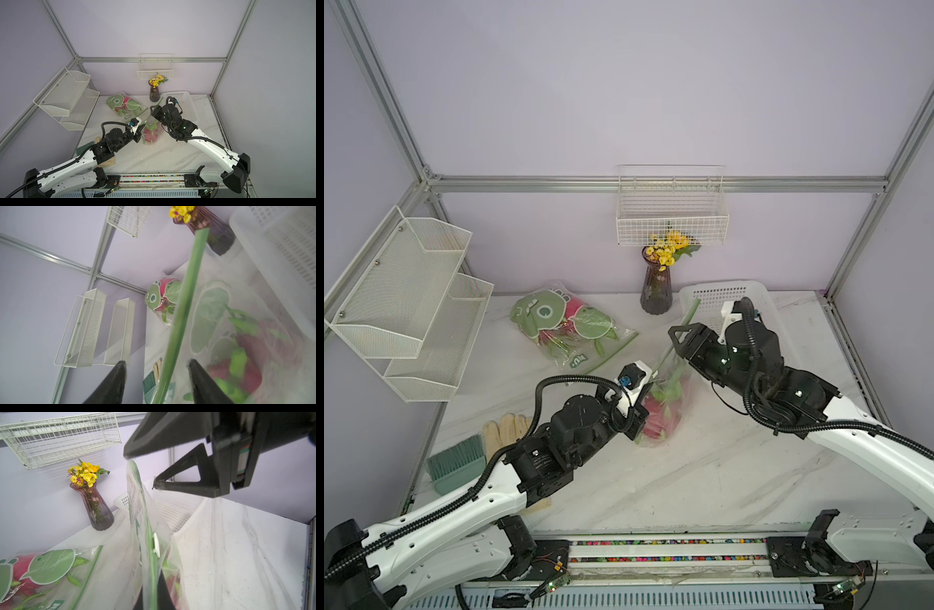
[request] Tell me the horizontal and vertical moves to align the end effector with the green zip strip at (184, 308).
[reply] right by 25 millimetres / up by 39 millimetres
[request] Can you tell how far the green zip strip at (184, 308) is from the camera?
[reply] 99 millimetres
